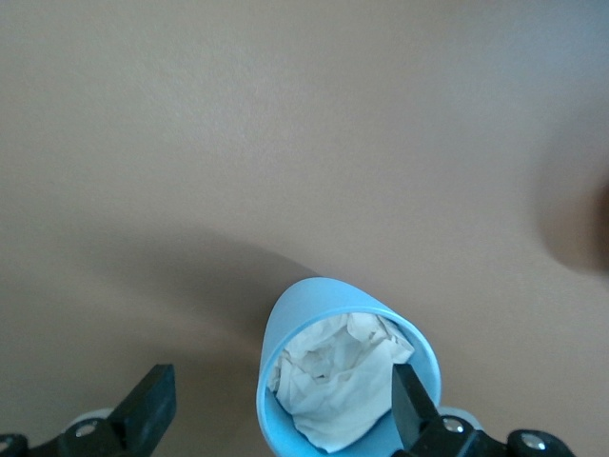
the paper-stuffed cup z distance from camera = 0.188m
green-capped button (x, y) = not in view
